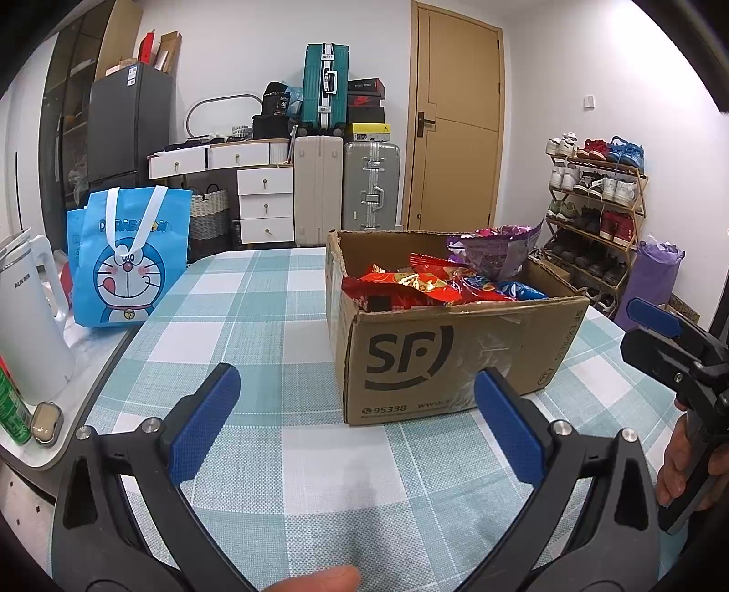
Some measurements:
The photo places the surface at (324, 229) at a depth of 174.3 cm.
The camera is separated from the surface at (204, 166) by 139.9 cm.
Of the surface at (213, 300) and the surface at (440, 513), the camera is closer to the surface at (440, 513).
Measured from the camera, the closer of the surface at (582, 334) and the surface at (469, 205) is the surface at (582, 334).
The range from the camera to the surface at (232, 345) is 26.8 cm.
